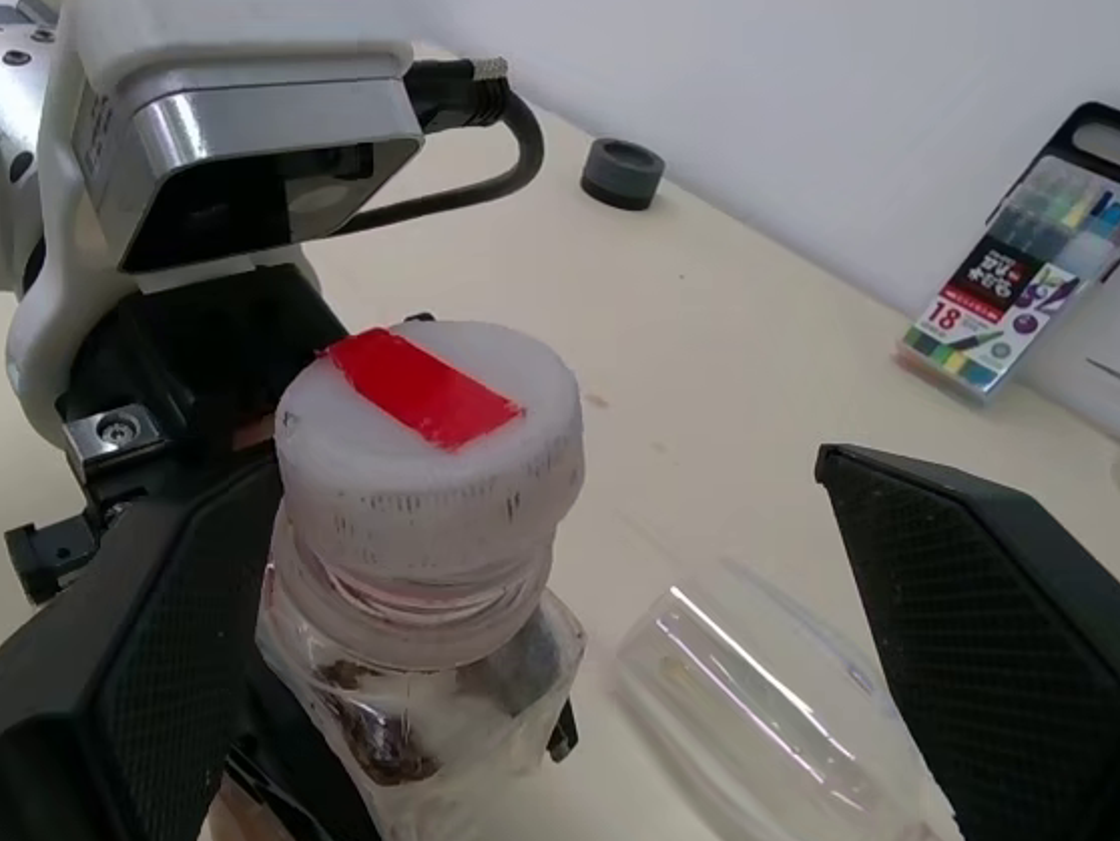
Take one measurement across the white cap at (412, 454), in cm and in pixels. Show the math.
True size ≈ 3.9 cm
Opposite edges: (280, 454), (583, 454)
Size in pixels = 583 − 280 = 303 px
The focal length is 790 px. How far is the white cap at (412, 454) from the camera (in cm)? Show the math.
Depth = focal length × true size ÷ size in pixels = 790 × 3.9 ÷ 303 = 10.2 cm
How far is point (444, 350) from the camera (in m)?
0.113
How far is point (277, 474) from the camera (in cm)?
9.9
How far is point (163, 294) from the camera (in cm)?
14.7
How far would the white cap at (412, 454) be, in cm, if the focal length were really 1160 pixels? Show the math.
Depth = focal length × true size ÷ size in pixels = 1160 × 3.9 ÷ 303 = 14.9 cm
